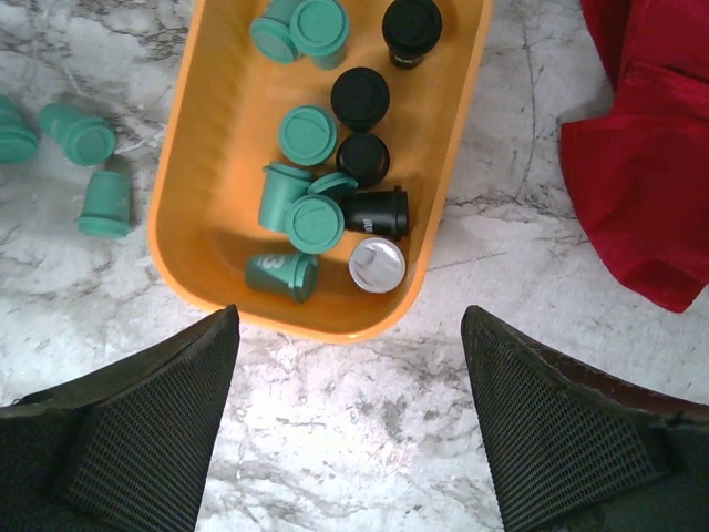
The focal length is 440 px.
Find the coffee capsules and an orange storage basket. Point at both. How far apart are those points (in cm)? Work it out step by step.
Coffee capsules: pixel (307, 134), depth ≈ 26.5 cm
Orange storage basket: pixel (183, 210), depth ≈ 27.7 cm
Offset in the image plane ≈ 9.2 cm
Depth offset = 27.7 − 26.5 = 1.2 cm
Total distance = √(offset in the image plane² + depth offset²) = √(9.2² + 1.2²) = 9.3 cm
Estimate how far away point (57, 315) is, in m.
0.33
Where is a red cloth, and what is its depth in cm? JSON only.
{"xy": [643, 167], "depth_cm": 27.1}
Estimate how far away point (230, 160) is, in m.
0.31
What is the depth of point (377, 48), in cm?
30.0
